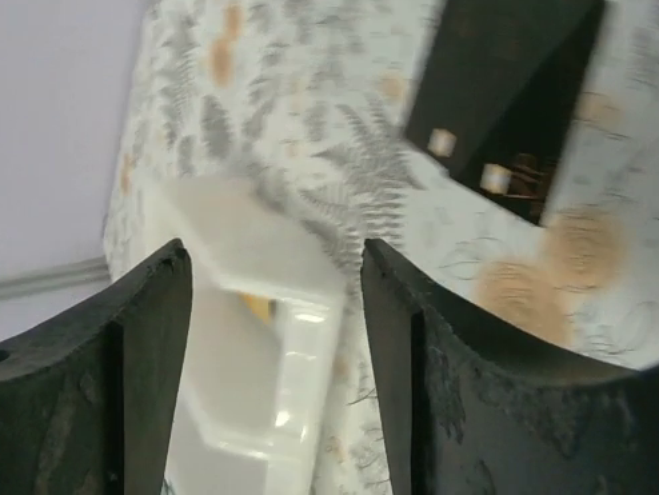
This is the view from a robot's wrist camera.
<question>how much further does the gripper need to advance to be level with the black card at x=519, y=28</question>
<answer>4.0 in</answer>
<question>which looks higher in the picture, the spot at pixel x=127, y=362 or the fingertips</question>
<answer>The fingertips</answer>
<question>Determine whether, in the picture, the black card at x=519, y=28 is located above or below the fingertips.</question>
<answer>Above</answer>
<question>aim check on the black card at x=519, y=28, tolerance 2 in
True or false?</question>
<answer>False</answer>
